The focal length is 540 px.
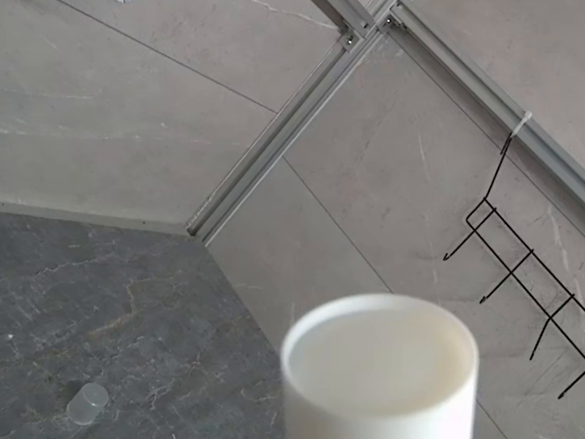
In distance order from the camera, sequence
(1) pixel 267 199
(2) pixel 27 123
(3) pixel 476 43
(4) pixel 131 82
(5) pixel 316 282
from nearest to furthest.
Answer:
1. (2) pixel 27 123
2. (4) pixel 131 82
3. (3) pixel 476 43
4. (5) pixel 316 282
5. (1) pixel 267 199

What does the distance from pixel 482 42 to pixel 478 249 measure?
286mm

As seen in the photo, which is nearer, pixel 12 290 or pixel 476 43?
pixel 12 290

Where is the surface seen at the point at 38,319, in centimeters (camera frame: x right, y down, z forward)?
(-24.2, 9.2, 57.8)

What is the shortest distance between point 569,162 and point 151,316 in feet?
1.839

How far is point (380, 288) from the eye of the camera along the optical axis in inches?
32.03

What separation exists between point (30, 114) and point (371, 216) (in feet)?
1.496

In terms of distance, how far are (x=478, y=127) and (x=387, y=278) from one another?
247 mm

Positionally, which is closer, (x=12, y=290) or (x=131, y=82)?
(x=12, y=290)

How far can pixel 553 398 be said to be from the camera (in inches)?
26.09

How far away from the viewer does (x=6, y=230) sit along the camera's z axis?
2.104 ft

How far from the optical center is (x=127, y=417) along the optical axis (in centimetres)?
56.0

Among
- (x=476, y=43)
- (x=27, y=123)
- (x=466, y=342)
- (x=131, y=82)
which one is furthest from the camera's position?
(x=476, y=43)

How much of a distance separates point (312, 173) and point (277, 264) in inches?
6.01

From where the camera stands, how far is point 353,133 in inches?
34.00

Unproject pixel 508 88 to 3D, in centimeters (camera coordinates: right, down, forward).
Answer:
(31.3, -17.7, 74.3)

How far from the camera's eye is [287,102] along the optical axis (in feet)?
2.911

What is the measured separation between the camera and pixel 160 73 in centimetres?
70.1

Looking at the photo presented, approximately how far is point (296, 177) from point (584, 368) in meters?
0.515

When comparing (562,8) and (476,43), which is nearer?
(562,8)

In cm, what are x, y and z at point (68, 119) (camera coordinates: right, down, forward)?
(-24.7, -10.5, 67.1)

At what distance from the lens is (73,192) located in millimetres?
748

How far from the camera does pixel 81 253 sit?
0.698 metres
